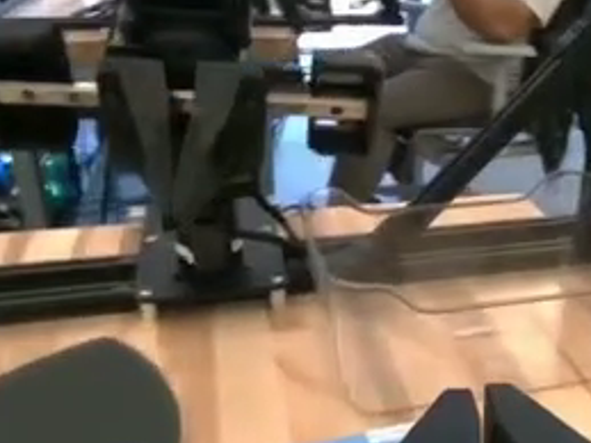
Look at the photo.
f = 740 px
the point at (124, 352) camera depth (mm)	489
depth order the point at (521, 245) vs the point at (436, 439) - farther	point at (521, 245)
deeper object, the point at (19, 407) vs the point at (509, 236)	point at (509, 236)
